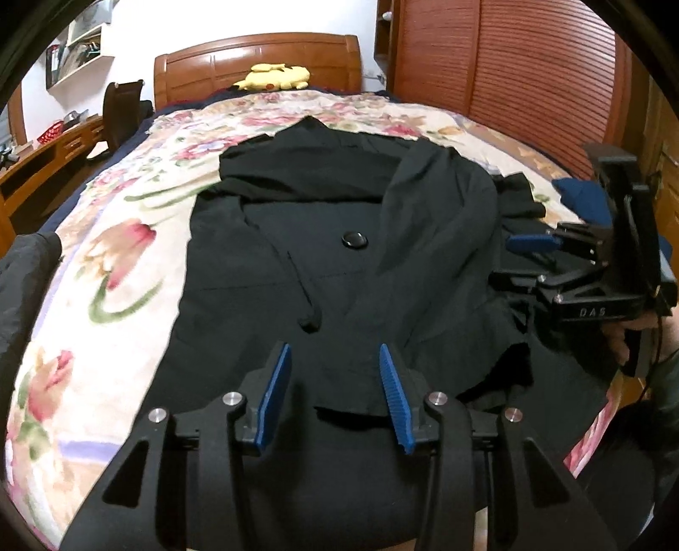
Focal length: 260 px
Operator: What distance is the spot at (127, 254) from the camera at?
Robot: About 23.2 cm.
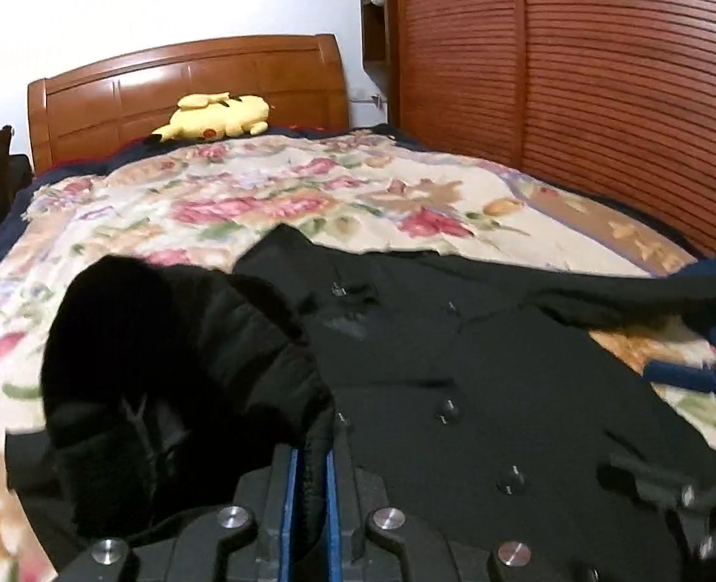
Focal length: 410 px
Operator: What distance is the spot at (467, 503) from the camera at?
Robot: About 23.0 cm.
